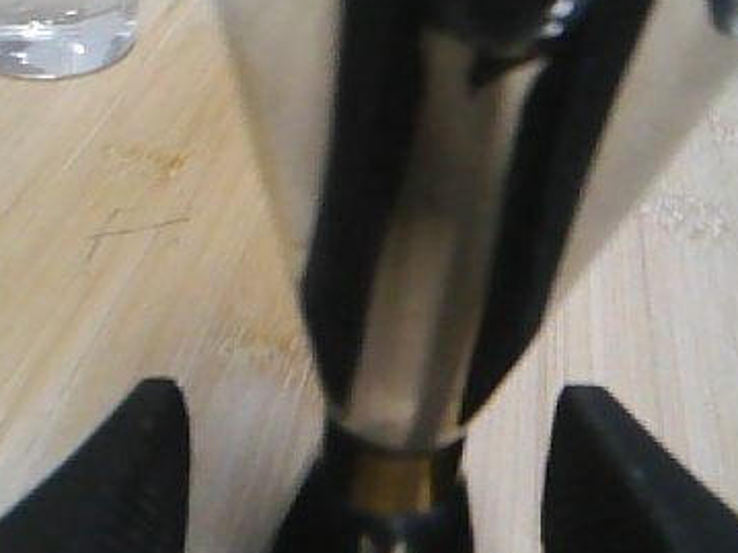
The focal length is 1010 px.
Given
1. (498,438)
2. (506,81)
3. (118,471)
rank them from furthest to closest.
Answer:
(498,438) > (118,471) > (506,81)

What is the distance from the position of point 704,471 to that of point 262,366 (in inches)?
3.04

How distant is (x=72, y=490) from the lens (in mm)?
86

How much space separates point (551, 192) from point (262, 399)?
11.8 centimetres

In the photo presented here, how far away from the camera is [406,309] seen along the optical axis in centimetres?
7.5

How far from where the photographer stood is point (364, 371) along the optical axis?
8.4 centimetres

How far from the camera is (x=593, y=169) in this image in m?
0.062

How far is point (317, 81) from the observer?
0.199 feet

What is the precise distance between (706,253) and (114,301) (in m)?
0.125

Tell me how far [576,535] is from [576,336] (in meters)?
0.097

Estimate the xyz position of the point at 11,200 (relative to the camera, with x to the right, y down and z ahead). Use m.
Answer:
(-0.073, -0.016, 0.208)

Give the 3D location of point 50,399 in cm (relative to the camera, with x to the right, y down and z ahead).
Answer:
(-5.2, 2.0, 17.1)

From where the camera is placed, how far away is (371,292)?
0.074 m

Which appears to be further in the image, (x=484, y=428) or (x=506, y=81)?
(x=484, y=428)

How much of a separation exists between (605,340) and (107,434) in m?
0.123

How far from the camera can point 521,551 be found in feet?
0.524

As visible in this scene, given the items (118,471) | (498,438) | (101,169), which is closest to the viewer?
(118,471)

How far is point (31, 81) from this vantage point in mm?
243

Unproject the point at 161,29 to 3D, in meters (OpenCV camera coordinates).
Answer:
(-0.056, -0.067, 0.270)

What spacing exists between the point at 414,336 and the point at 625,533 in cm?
2.8

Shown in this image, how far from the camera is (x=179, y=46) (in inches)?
10.39

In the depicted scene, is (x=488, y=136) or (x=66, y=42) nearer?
(x=488, y=136)

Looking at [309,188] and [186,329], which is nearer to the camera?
[309,188]
